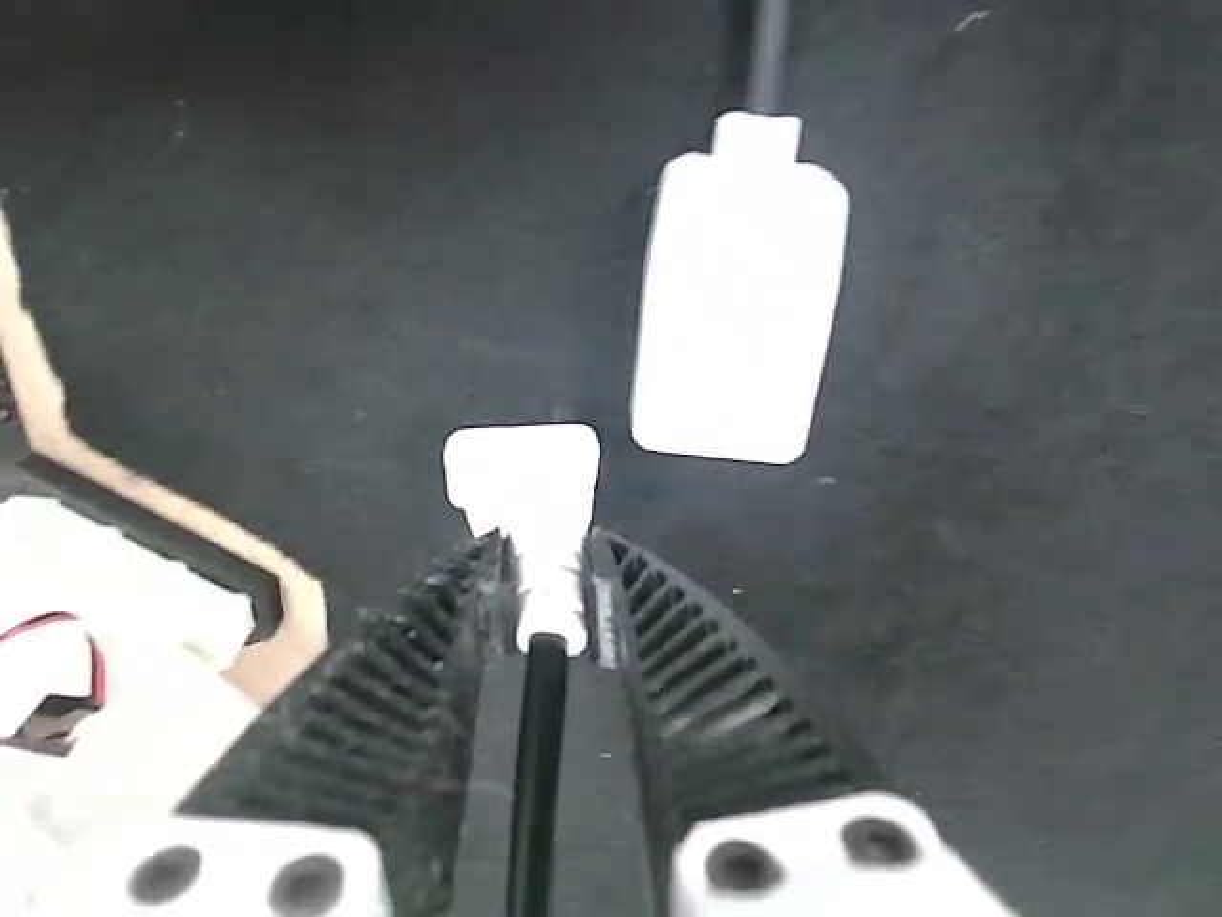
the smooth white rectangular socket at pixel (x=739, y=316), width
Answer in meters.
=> Around 0.031 meters
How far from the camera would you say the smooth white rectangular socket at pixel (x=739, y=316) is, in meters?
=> Around 0.140 meters
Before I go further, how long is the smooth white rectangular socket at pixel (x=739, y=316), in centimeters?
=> Around 5.6 centimeters
